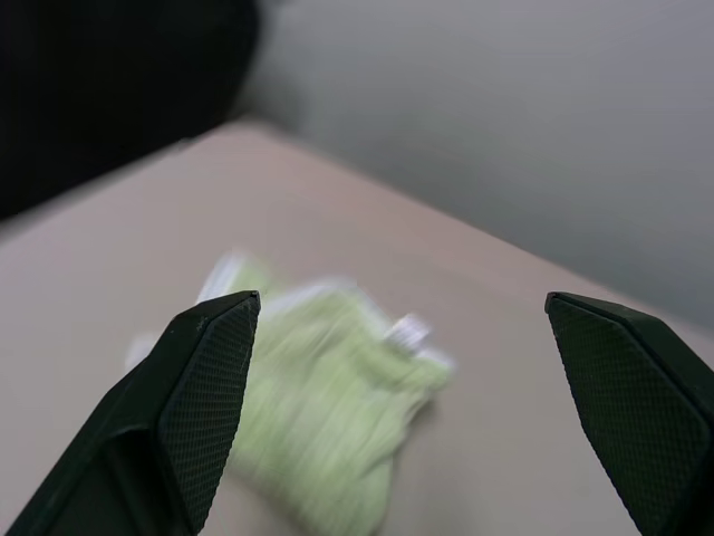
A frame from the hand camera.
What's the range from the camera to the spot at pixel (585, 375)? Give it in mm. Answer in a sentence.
The spot at pixel (585, 375) is at a depth of 89 mm.
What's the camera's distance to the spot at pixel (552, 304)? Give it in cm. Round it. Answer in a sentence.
In camera coordinates, the spot at pixel (552, 304) has a depth of 10 cm.
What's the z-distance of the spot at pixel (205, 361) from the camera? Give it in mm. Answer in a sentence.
The spot at pixel (205, 361) appears at a camera distance of 72 mm.
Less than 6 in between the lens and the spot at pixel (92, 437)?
yep
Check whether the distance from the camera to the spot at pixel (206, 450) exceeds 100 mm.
nope
